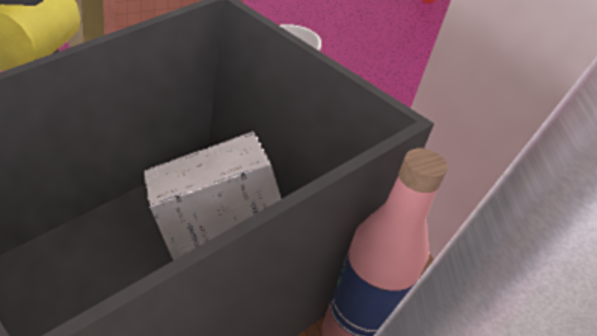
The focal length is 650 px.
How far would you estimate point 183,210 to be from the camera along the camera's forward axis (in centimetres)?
60.8

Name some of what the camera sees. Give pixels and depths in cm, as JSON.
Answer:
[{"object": "bottle", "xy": [385, 253], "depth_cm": 54.7}, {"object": "box", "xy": [210, 192], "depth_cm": 60.6}]

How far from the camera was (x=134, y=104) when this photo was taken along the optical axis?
2.170 ft

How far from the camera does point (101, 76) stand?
1.976ft

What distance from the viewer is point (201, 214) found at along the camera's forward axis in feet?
2.023

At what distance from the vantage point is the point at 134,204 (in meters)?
0.730

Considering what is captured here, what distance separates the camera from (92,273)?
0.649m

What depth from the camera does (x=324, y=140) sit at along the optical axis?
2.142ft
